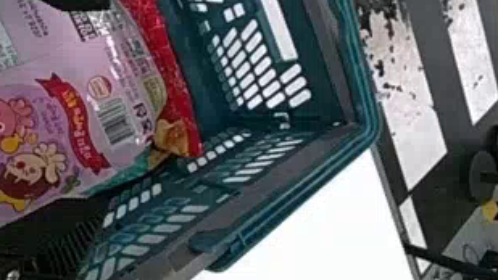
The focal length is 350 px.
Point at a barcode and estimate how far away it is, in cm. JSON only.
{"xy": [112, 115], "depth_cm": 21.9}
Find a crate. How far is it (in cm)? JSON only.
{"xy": [255, 0], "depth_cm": 23.3}
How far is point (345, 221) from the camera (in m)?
0.404
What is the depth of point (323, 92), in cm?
22.0
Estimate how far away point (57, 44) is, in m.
0.204
